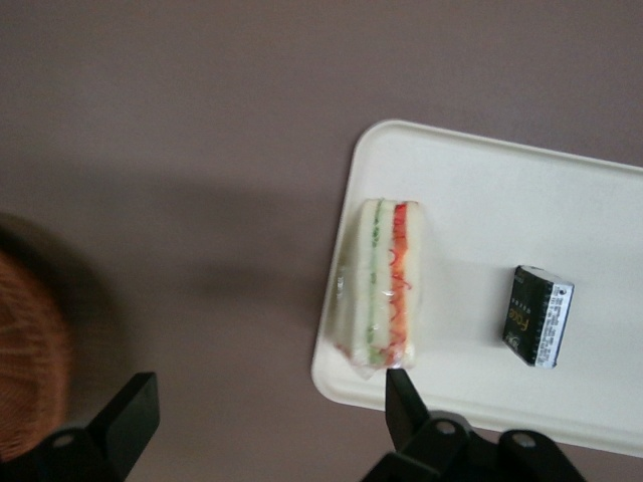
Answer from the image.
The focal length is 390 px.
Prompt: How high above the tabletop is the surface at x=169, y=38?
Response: 0.0cm

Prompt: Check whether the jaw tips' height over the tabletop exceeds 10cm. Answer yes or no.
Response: yes

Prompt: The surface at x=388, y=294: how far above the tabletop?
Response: 7.4cm

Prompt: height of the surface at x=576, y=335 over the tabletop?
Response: 0.0cm

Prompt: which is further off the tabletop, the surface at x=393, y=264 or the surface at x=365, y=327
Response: the surface at x=365, y=327

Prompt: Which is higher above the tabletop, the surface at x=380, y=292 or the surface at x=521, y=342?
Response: the surface at x=380, y=292

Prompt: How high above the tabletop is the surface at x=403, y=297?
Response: 7.5cm

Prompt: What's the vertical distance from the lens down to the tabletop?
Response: 35.3cm

